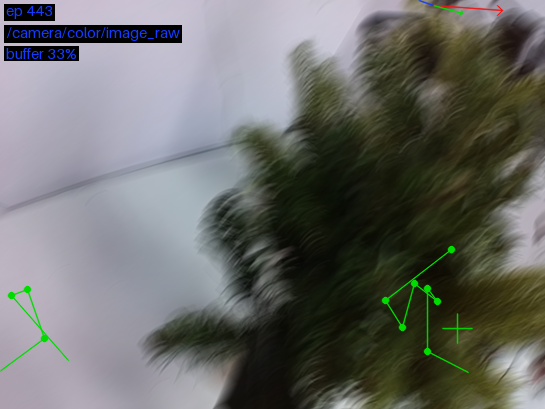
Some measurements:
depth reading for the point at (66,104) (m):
0.313
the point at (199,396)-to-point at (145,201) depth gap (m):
0.169
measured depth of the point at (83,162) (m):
0.403
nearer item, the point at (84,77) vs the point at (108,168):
point at (84,77)
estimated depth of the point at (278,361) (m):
0.074
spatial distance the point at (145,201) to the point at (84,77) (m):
0.220
